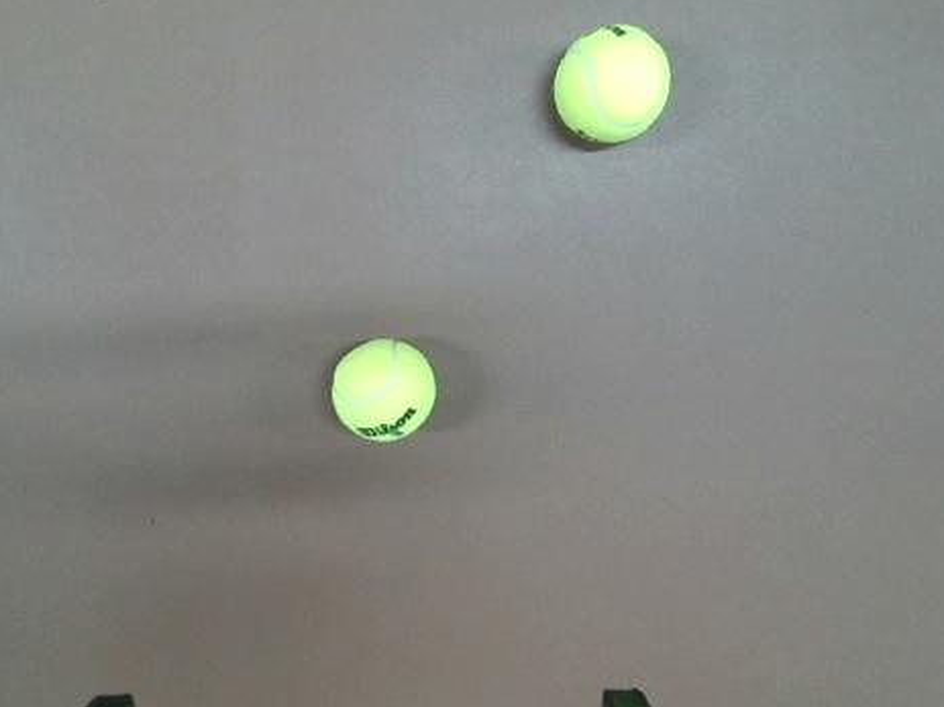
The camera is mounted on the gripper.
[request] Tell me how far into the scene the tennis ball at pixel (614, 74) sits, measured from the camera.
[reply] 452 mm
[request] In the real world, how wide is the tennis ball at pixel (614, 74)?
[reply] 66 mm
